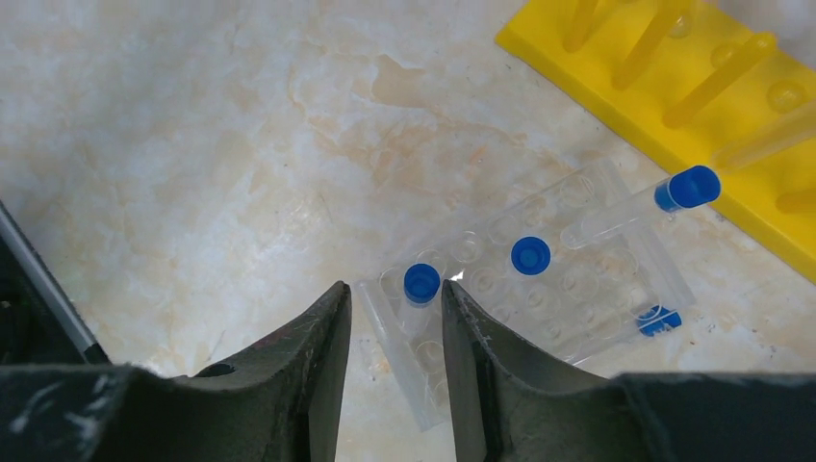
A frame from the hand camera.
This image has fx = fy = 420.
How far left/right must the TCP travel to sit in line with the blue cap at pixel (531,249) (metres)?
right by 0.046 m
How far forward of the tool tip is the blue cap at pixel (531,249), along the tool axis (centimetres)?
0.7 cm
